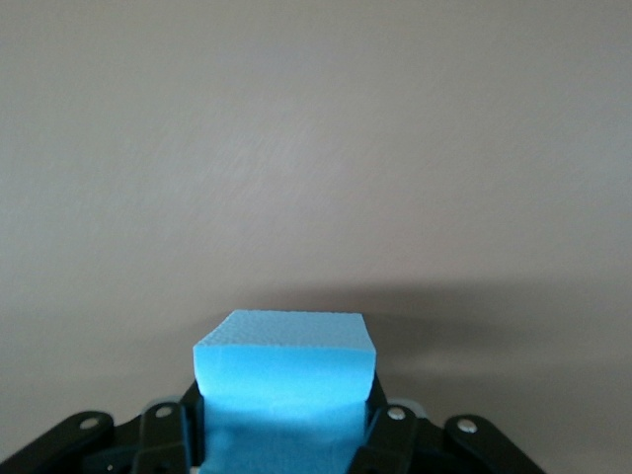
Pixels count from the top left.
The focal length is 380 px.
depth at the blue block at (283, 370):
12.3 centimeters.
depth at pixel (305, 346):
12.6 centimeters.
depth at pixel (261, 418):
12.4 centimeters.
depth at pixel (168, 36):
18.4 centimeters.
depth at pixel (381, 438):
10.1 centimeters.
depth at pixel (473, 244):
17.9 centimeters.
